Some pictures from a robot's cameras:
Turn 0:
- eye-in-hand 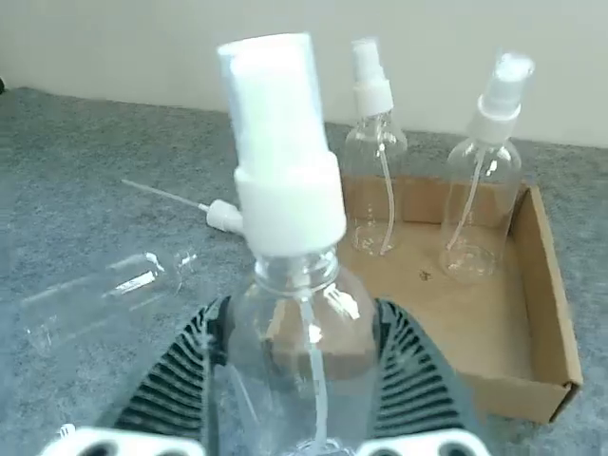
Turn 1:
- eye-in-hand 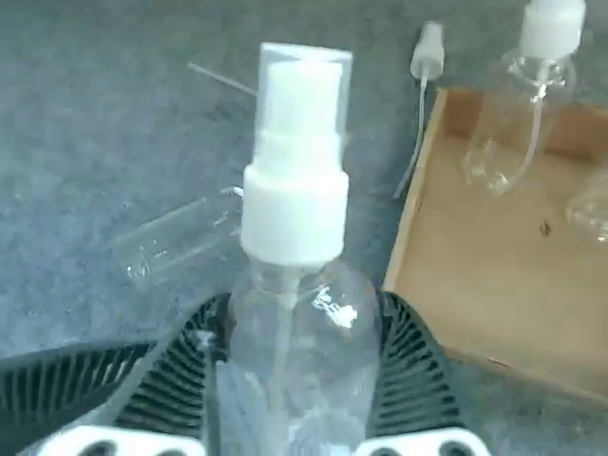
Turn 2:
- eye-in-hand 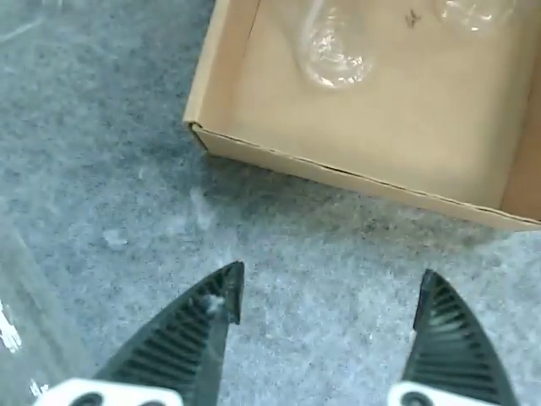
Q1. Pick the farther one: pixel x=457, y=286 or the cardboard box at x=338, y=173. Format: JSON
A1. {"estimate": "pixel x=457, y=286"}

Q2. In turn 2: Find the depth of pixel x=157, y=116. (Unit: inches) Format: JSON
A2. {"estimate_in": 7.4}

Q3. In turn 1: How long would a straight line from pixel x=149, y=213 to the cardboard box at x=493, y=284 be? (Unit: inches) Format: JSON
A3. {"estimate_in": 9.2}

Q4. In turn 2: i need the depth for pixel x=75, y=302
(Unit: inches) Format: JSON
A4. {"estimate_in": 7.0}

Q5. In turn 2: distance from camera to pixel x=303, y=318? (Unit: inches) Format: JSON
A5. {"estimate_in": 6.9}

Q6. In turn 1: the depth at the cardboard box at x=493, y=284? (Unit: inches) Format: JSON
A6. {"estimate_in": 10.0}

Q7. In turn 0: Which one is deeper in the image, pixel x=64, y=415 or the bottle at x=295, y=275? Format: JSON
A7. {"estimate": "pixel x=64, y=415"}

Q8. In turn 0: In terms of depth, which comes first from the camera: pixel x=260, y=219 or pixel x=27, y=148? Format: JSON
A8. {"estimate": "pixel x=260, y=219"}

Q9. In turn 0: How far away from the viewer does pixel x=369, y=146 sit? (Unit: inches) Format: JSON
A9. {"estimate_in": 10.6}

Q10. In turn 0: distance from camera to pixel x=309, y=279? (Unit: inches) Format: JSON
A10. {"estimate_in": 3.6}

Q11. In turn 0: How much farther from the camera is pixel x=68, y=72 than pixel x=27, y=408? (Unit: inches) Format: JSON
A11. {"estimate_in": 13.1}

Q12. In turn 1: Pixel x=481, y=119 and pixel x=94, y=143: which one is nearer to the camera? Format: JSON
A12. {"estimate": "pixel x=481, y=119"}

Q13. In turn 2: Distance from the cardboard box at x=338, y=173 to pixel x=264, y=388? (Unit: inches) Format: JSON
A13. {"estimate_in": 4.0}

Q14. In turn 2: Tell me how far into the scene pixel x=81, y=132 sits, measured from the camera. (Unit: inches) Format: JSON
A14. {"estimate_in": 7.3}

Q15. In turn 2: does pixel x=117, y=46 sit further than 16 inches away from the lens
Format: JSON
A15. {"estimate": false}

